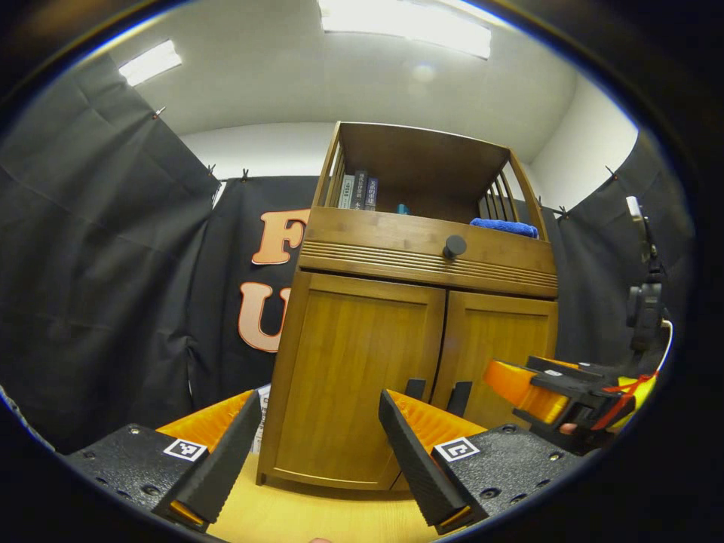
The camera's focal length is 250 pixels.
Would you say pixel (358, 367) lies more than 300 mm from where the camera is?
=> yes
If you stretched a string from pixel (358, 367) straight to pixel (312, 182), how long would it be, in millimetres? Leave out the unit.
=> 1012
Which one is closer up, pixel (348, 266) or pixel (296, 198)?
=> pixel (348, 266)
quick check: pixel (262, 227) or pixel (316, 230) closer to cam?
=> pixel (316, 230)
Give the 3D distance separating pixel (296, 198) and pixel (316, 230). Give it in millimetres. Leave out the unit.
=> 699
